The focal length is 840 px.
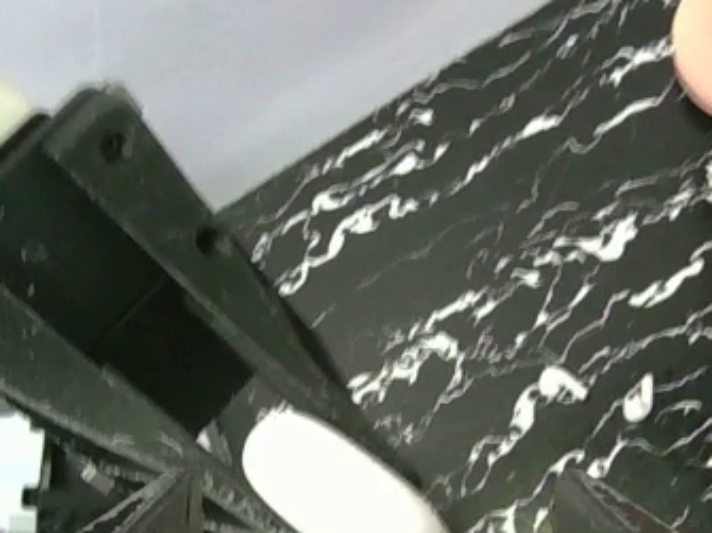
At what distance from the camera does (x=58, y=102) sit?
2.248ft

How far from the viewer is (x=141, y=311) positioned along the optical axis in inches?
9.27

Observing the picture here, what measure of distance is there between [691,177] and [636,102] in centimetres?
8.3

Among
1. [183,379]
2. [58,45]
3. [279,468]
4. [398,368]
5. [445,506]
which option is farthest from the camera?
[58,45]

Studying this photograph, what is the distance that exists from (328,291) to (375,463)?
48.1cm

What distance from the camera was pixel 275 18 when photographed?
70.1cm

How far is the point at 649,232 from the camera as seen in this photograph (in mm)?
579

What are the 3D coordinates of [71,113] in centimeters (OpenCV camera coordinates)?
(-6.8, -3.6, 20.7)

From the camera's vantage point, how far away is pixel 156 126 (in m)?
0.732

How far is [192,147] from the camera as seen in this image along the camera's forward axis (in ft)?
2.493

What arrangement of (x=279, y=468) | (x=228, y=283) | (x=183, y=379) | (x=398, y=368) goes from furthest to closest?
(x=398, y=368) > (x=183, y=379) > (x=228, y=283) > (x=279, y=468)

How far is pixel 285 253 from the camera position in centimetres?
70.0

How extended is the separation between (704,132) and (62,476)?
49.1cm

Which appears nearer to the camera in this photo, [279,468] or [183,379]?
[279,468]

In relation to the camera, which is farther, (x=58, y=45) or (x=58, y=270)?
(x=58, y=45)

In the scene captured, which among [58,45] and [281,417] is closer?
[281,417]

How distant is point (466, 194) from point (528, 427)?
20.3cm

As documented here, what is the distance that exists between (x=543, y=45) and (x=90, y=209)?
1.846 feet

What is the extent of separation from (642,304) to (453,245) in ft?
0.496

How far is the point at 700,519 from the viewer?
1.535 ft

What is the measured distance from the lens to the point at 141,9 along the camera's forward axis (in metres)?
0.658

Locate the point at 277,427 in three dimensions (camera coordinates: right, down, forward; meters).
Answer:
(-0.018, 0.037, 0.190)

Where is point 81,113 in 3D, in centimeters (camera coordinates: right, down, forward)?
(-6.5, -3.6, 20.5)
